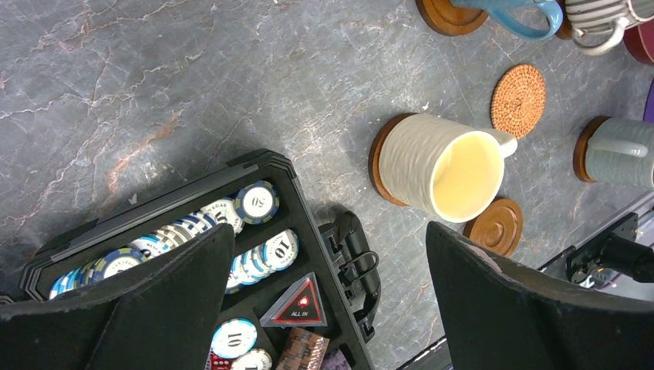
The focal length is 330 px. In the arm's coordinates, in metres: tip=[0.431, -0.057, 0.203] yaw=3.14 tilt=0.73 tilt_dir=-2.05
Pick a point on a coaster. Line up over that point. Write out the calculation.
Coaster: at (518, 94)
Going straight down, the gripper lands at: (263, 170)
Offset right in the picture ≈ 0.348 m
Offset up in the picture ≈ 0.064 m
Picture right, in the arm's axes = (cos(yaw), sin(yaw)) = (cos(3.14), sin(3.14)) = (-1.000, 0.002)
Picture up, in the arm's axes = (-sin(yaw), cos(yaw)) = (-0.002, -1.000)
Move = offset right * picture right + offset up * picture up = 0.348 * (-1.000, 0.002) + 0.064 * (-0.002, -1.000) = (-0.348, -0.063) m
Goal = tip + move = (0.431, -0.057) + (-0.348, -0.063) = (0.083, -0.120) m
Distance to move = sqrt((-0.348)^2 + (-0.063)^2) = 0.354 m
Lined up before moving (within 0.02 m)? 0.354 >= 0.02, so no
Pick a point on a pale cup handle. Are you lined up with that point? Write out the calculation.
Pale cup handle: at (507, 142)
Going straight down, the gripper lands at: (263, 170)
Offset right in the picture ≈ 0.243 m
Offset up in the picture ≈ 0.014 m
Picture right, in the arm's axes = (cos(yaw), sin(yaw)) = (cos(3.14), sin(3.14)) = (-1.000, 0.002)
Picture up, in the arm's axes = (-sin(yaw), cos(yaw)) = (-0.002, -1.000)
Move = offset right * picture right + offset up * picture up = 0.243 * (-1.000, 0.002) + 0.014 * (-0.002, -1.000) = (-0.243, -0.014) m
Goal = tip + move = (0.431, -0.057) + (-0.243, -0.014) = (0.188, -0.071) m
Distance to move = sqrt((-0.243)^2 + (-0.014)^2) = 0.243 m
Lined up (within 0.02 m)? 0.243 >= 0.02, so no
